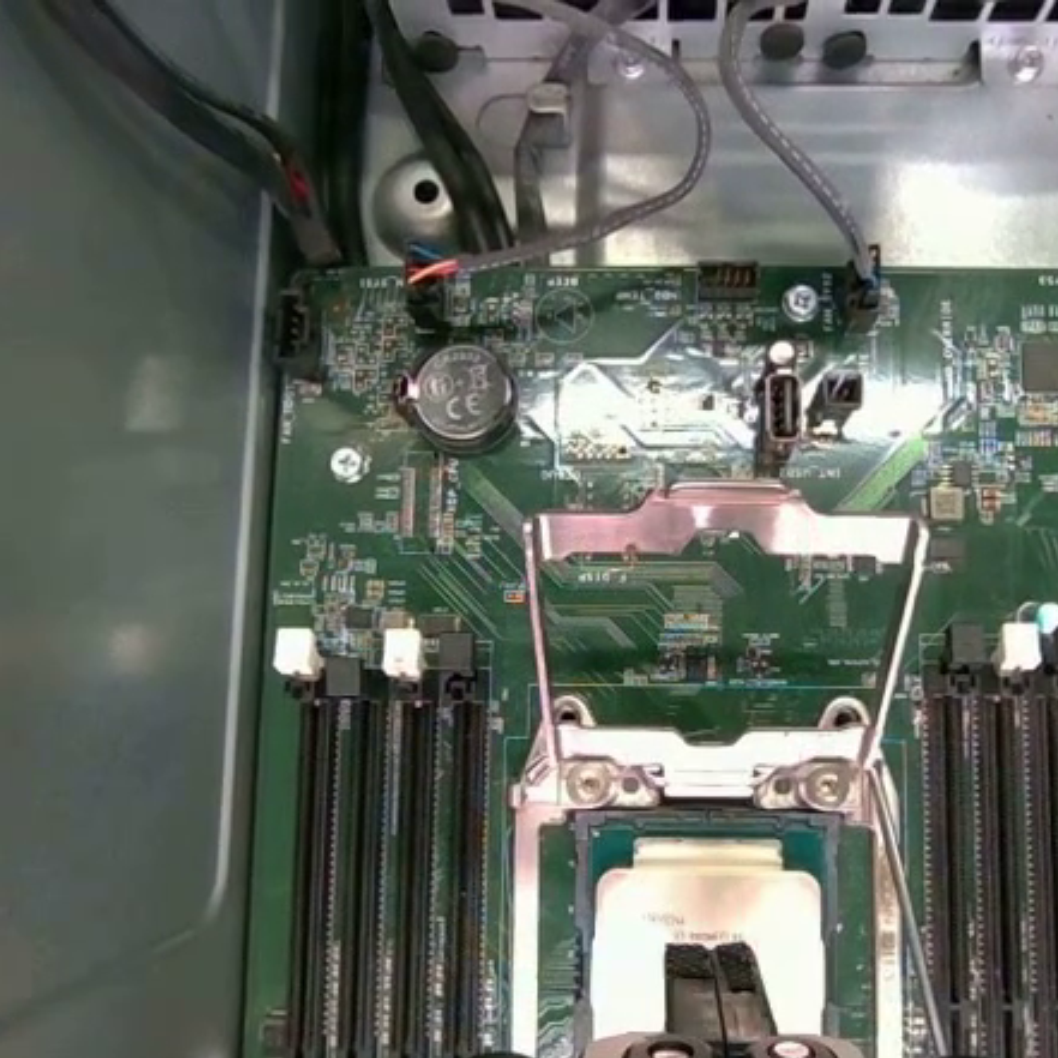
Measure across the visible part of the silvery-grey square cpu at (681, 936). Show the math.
Actual size ≈ 4.3 cm
Endpoints: (592, 940), (820, 932)
Apparent size = √((820 - 592)² + (940 - 932)²) = 228 px
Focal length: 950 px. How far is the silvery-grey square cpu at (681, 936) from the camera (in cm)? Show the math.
Depth = focal length · actual size / apparent size = 950 · 4.3 / 228 = 17.9 cm
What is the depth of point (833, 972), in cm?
18.3
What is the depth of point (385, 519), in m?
0.197
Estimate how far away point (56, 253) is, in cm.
13.1
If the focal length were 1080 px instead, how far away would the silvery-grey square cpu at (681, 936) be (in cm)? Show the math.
Depth = focal length · actual size / apparent size = 1080 · 4.3 / 228 = 20.4 cm
